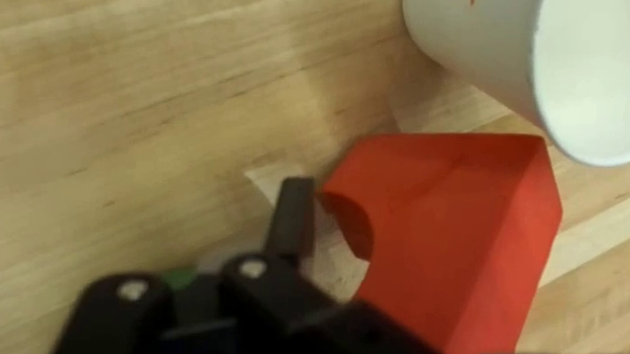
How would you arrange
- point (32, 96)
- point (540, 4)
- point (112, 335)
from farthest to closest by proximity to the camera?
point (32, 96), point (540, 4), point (112, 335)

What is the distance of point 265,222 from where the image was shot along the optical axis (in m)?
0.259

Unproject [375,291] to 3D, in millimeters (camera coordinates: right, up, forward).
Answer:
(18, -33, 189)

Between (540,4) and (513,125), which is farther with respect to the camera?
(513,125)

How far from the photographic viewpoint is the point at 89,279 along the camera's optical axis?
0.241 m

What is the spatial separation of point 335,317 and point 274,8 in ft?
0.507

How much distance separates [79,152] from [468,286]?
0.434 feet

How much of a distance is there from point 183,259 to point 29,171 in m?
0.063

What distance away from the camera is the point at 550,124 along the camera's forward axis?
0.576ft

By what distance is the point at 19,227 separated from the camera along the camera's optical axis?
22.5 centimetres

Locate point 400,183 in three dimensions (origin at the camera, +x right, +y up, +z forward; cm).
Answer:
(2.9, -0.2, 22.2)

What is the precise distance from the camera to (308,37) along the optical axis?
236 millimetres

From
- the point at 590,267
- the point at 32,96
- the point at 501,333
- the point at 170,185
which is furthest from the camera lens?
the point at 590,267

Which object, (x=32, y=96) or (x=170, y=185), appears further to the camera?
(x=170, y=185)

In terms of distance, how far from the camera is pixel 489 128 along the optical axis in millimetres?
284

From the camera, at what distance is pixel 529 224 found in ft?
0.656

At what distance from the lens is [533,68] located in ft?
0.549

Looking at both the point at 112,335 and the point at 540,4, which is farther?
the point at 540,4

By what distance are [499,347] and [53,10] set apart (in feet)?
0.540

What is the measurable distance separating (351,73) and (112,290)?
0.519 feet

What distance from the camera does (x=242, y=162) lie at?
24.6 centimetres

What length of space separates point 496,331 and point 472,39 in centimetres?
8.8

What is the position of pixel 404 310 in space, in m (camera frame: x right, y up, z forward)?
(0.025, -0.036, 0.179)
